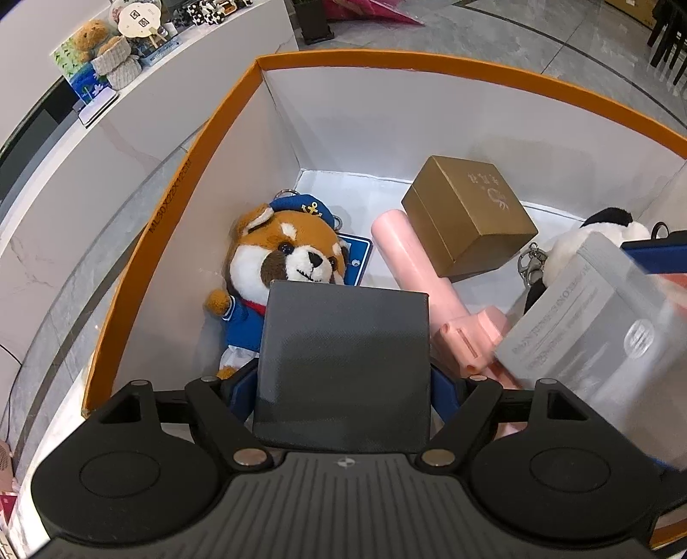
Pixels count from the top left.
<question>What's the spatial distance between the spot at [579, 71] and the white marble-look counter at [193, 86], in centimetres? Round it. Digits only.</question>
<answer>153</answer>
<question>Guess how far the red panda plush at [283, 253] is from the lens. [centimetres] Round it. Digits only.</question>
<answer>16</answer>
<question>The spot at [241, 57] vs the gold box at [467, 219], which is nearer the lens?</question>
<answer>gold box at [467, 219]</answer>
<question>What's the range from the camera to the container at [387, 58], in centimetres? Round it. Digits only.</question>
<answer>14</answer>
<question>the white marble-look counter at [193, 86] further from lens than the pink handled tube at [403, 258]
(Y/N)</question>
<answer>Y</answer>
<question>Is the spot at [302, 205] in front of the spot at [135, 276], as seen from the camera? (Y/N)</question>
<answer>N</answer>
